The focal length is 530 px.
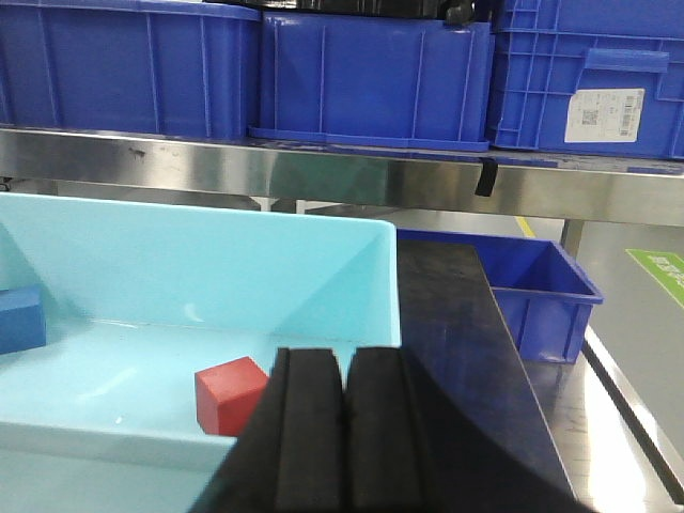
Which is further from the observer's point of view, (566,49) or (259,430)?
(566,49)

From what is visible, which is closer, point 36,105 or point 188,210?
point 188,210

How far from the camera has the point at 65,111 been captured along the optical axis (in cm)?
68.9

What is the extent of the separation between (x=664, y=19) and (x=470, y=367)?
0.599 meters

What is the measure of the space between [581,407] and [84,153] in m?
0.963

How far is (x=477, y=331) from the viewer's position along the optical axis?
44.0 centimetres

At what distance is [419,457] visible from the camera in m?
0.077

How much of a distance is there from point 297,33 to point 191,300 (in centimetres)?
46.8

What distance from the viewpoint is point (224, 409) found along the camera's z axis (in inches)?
11.38

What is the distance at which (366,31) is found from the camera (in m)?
0.730

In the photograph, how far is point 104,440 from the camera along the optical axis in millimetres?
181

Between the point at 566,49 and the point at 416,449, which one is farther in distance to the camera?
the point at 566,49

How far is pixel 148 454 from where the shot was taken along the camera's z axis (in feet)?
0.596

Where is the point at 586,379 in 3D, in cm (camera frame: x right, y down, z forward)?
(51.2, 29.6, 110.7)

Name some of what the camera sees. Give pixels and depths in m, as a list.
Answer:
- light-blue tub (214, 279): 0.411 m
- red cube (230, 394): 0.292 m

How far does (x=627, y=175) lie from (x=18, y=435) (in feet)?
1.942

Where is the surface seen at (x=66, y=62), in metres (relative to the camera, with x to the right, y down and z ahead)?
(-0.343, -0.221, 0.667)

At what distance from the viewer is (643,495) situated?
0.824 metres
